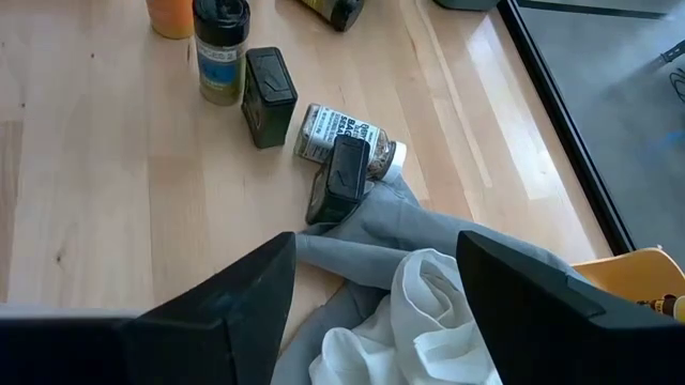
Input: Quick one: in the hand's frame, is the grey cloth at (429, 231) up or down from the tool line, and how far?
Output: 7 cm down
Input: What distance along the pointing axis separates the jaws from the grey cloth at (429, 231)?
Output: 16 cm
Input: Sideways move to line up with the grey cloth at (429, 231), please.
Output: 6 cm to the right
